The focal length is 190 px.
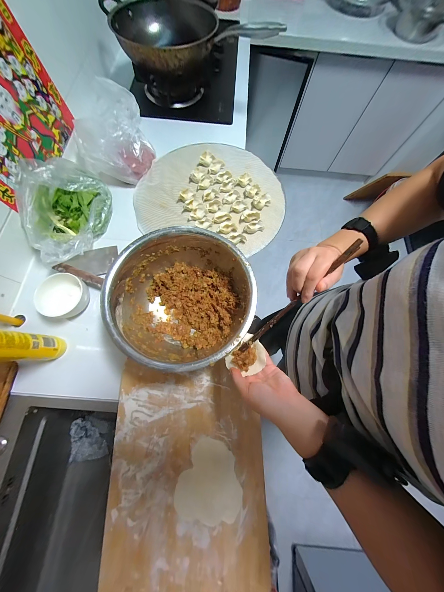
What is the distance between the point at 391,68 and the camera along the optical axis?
1.013m

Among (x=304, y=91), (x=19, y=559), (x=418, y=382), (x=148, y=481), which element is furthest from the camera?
(x=304, y=91)

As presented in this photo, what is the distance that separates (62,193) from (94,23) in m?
0.727

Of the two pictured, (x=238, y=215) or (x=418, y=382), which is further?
(x=238, y=215)

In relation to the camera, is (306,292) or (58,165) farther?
(58,165)

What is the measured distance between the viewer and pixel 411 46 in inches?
37.95

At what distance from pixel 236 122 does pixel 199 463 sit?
1080mm

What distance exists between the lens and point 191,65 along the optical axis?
0.647m

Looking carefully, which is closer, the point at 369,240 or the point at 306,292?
the point at 306,292

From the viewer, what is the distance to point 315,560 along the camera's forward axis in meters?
0.866

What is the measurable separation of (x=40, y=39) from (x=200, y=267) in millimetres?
1055

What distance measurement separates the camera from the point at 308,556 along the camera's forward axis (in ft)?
2.888

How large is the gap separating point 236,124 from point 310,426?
38.78 inches

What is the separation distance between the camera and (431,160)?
1.280m

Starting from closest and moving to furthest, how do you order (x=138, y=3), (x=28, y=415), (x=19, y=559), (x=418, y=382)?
(x=418, y=382), (x=28, y=415), (x=19, y=559), (x=138, y=3)

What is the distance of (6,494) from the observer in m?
0.383

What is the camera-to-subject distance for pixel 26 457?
0.422 metres

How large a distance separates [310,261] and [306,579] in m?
1.383

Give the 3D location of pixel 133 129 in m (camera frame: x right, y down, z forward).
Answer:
(-0.259, -0.489, 0.561)

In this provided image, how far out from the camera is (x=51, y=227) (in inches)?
18.82

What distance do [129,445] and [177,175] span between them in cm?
74.9

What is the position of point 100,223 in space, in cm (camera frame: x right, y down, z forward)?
(-33.6, -19.9, 52.7)

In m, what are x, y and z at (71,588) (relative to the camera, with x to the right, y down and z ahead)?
(-0.381, 0.739, 0.482)
